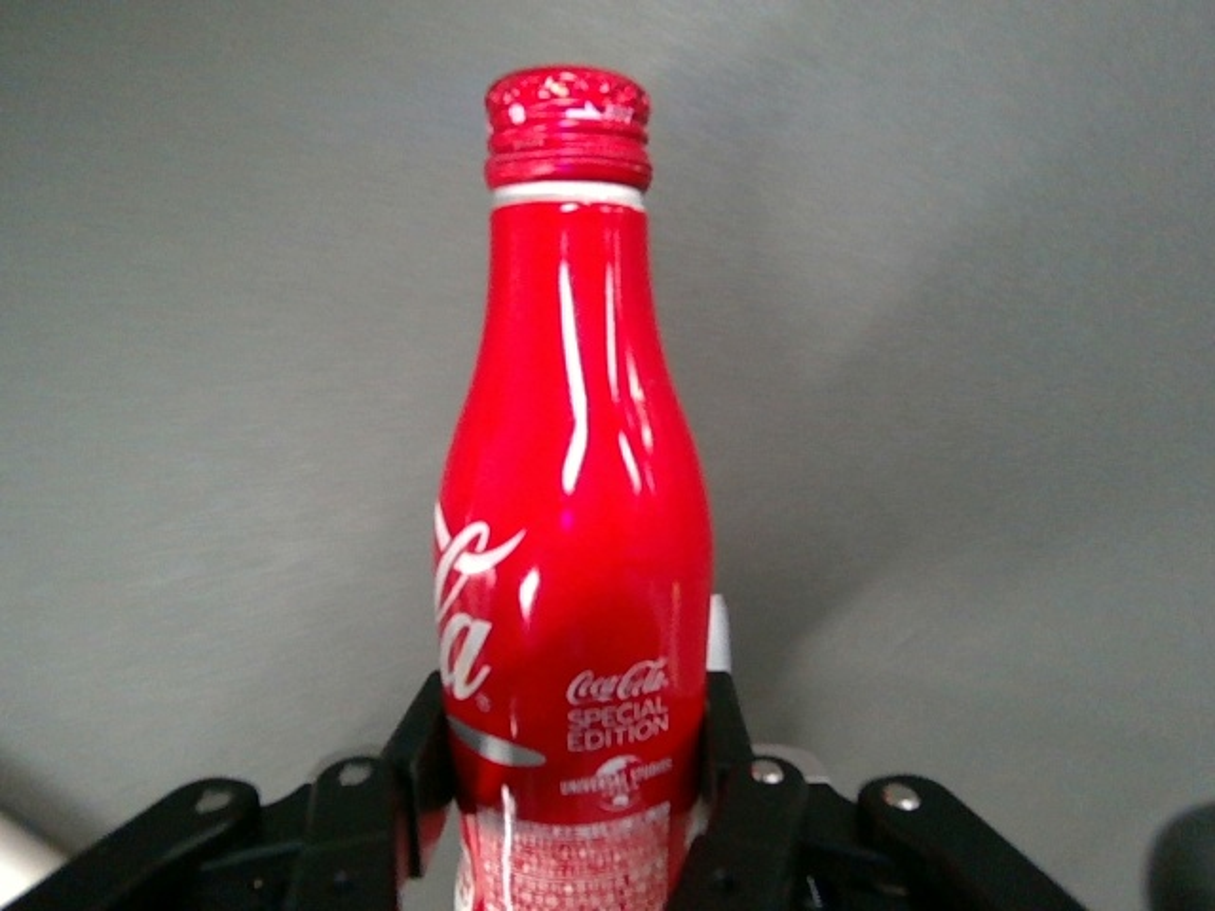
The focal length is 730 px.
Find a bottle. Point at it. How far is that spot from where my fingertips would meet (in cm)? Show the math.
Where the fingertips would meet: at (570, 708), depth ≈ 15.5 cm
Bottle: at (572, 513), depth ≈ 10.6 cm
Ahead = object depth − fingertip depth = 10.6 − 15.5 = -4.9 cm
Right of the fingertips ≈ 0.3 cm
Down from the fingertips ≈ -4.5 cm
Straight-line distance = √(ahead² + right² + down²) = √((-4.9)² + 0.3² + (-4.5)²) = 6.7 cm
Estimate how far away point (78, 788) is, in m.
0.20
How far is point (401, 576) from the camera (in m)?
0.19
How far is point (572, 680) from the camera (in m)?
0.11
